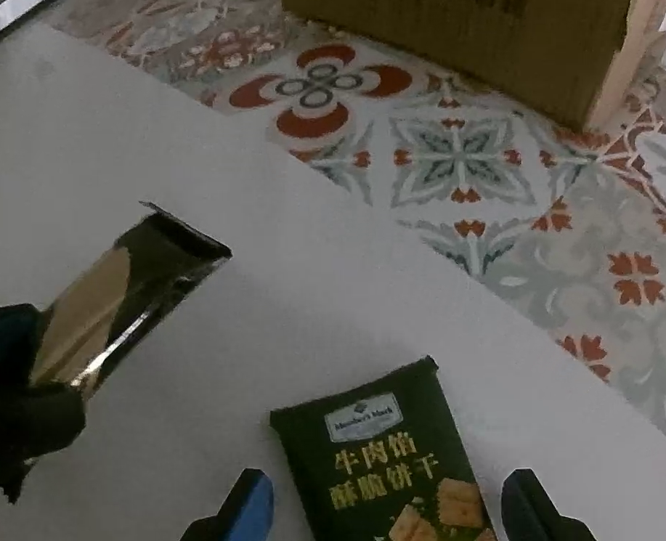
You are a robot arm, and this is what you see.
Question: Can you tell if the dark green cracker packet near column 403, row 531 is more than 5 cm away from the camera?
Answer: yep

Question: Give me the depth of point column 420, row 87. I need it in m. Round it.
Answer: 0.22 m or so.

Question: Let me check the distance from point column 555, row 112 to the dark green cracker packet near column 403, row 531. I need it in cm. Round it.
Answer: About 20 cm apart.

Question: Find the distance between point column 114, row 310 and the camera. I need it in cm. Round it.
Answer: The depth is 11 cm.

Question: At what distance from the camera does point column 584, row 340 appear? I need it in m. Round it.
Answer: Approximately 0.14 m.

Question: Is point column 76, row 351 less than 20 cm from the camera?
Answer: yep

